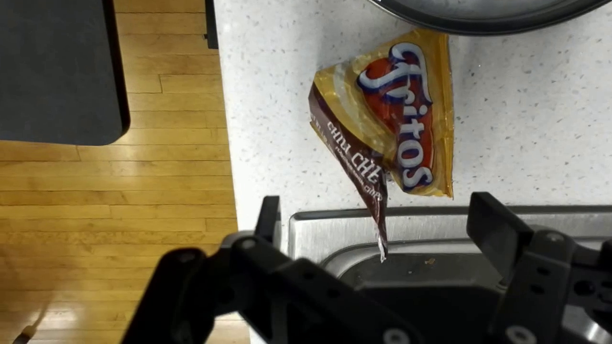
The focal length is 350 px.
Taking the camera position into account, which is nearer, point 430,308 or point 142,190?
point 430,308

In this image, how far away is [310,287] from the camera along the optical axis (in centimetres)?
8.6

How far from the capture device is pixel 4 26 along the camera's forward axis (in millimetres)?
241

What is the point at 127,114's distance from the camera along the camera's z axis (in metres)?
0.278

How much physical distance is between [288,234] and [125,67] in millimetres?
1025

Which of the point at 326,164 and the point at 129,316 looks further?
the point at 129,316

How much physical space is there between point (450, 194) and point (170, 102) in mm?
1059

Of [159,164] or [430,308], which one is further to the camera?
[159,164]

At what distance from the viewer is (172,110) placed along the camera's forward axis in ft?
3.733

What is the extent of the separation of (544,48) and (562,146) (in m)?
0.078

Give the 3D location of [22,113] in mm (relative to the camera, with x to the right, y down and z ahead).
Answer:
(-219, -41, 267)

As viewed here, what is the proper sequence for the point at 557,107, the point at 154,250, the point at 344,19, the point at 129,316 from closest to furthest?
1. the point at 344,19
2. the point at 557,107
3. the point at 154,250
4. the point at 129,316

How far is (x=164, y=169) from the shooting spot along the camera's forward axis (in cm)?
123.3

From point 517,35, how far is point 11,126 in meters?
0.373

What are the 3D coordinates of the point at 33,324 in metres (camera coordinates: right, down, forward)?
(-1.254, 0.712, 1.585)

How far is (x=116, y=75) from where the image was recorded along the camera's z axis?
0.848 ft

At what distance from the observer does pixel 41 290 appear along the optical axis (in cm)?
148.7

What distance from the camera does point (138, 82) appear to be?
109.8cm

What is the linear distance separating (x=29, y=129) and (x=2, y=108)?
23 millimetres

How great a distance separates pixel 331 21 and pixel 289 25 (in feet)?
0.090

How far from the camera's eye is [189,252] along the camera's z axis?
108 millimetres

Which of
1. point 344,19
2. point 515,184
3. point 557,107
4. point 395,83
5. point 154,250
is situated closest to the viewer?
point 395,83

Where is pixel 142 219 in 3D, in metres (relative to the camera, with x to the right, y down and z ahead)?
(-0.633, 0.196, 1.323)
